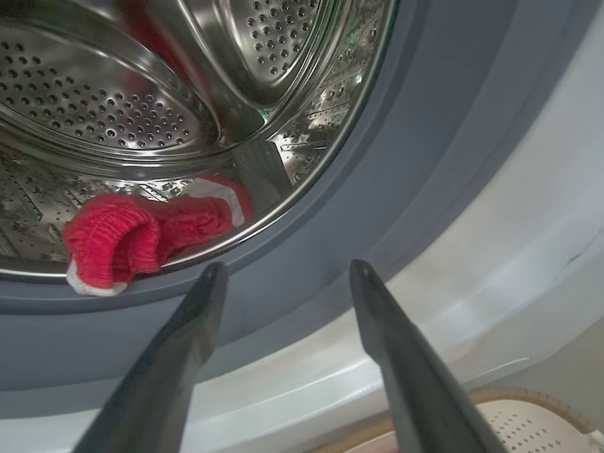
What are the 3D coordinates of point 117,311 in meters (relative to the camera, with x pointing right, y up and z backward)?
(-0.111, -0.052, -0.176)

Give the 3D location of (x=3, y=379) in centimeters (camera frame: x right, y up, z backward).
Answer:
(-15.3, -7.8, -13.9)

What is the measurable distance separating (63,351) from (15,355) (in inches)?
0.93

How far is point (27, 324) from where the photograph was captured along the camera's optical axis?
0.537ft

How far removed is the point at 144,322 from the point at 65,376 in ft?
0.15

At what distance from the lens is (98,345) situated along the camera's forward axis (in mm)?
162

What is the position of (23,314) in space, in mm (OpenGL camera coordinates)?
(-168, -53, -169)

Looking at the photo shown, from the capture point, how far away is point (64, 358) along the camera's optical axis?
0.15m

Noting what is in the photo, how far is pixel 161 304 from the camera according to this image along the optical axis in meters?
0.18

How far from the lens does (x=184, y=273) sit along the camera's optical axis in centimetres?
18.6

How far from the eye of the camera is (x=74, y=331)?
166 millimetres

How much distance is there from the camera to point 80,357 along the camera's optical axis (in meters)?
0.16

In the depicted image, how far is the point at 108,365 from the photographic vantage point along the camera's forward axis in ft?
0.51

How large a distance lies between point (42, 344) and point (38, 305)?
0.03 m

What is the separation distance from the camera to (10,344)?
0.15 metres
